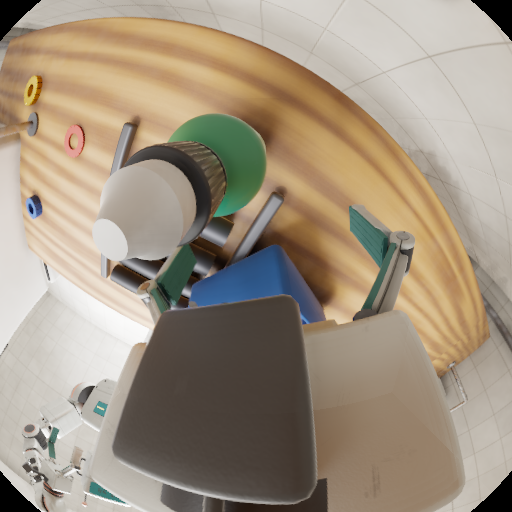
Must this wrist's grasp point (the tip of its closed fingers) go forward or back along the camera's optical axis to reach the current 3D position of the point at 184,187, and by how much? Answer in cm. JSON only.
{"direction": "back", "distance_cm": 12.6}

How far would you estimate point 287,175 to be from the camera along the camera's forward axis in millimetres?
235

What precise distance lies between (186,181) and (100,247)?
27 millimetres

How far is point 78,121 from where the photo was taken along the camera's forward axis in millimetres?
177

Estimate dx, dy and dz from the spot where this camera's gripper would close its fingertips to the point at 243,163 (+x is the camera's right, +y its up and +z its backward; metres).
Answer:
(-0.016, 0.027, 0.080)

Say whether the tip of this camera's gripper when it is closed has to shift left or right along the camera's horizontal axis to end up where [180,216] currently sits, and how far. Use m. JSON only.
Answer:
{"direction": "left", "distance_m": 0.027}

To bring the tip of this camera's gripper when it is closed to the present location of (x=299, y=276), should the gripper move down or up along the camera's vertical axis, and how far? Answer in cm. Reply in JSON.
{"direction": "down", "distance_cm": 4.6}

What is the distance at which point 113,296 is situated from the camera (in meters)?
0.382

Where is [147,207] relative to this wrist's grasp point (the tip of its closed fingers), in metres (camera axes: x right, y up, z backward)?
(-0.033, -0.008, 0.134)

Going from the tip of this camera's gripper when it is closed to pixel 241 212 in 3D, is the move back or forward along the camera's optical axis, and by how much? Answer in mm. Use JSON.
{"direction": "forward", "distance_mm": 94}

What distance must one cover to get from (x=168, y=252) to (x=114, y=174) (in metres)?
0.024

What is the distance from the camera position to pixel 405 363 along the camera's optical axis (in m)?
0.034

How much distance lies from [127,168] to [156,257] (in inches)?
0.94

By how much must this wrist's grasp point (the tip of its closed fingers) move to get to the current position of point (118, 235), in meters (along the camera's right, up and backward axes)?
(-0.037, -0.014, 0.138)

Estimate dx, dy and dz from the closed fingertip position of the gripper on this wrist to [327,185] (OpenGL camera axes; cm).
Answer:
(8.2, 7.3, -6.7)

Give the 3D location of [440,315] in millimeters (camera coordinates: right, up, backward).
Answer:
(532, -172, -389)

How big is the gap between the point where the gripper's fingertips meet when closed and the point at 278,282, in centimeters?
5.6

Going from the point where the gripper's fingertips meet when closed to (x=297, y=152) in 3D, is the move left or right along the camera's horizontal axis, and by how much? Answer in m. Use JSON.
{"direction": "right", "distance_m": 0.040}

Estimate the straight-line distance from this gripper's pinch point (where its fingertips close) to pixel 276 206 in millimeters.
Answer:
82

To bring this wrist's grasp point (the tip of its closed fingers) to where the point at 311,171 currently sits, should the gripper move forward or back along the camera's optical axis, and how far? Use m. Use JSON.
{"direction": "forward", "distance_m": 0.058}
